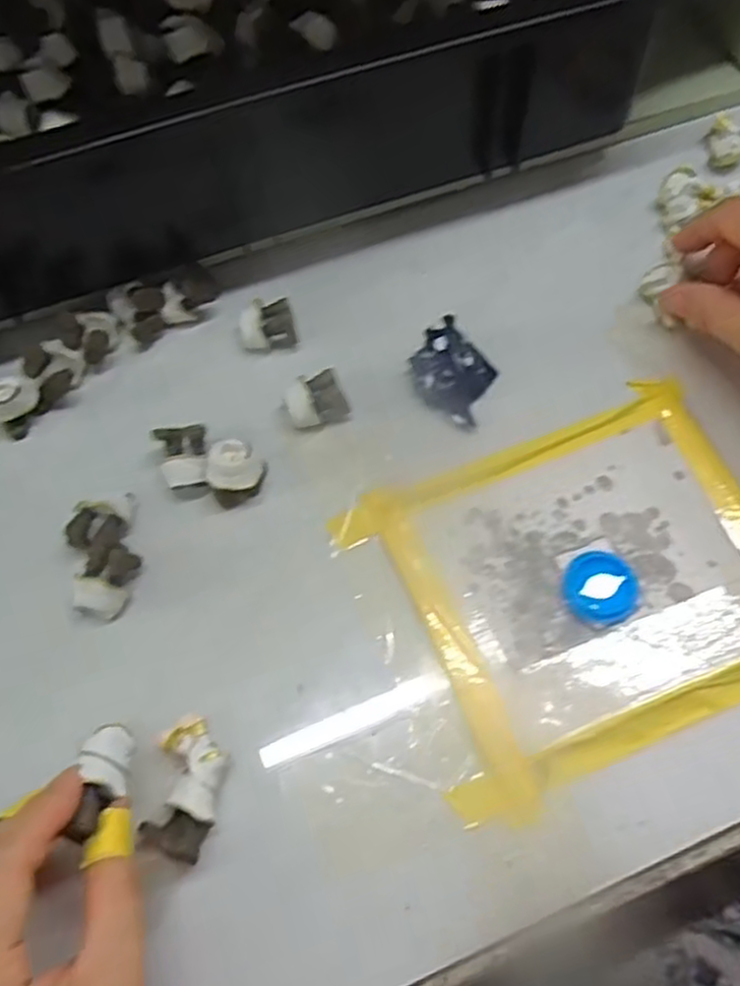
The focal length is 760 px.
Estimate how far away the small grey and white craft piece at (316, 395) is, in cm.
34.8
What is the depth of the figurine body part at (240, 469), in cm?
33.1
